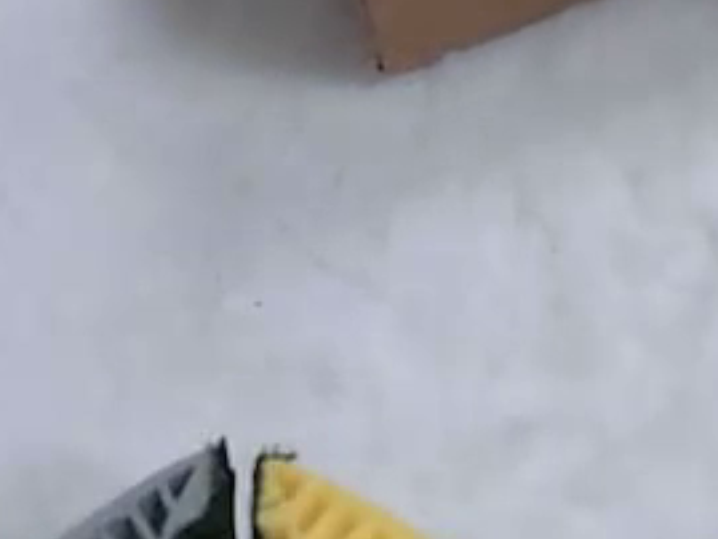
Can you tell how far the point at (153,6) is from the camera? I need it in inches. 8.1 inches
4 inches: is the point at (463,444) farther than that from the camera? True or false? true
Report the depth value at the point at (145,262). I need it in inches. 7.4 inches
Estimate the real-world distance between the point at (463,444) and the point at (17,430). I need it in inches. 2.6 inches
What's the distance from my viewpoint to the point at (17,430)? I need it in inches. 7.1 inches
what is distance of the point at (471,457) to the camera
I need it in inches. 6.5 inches
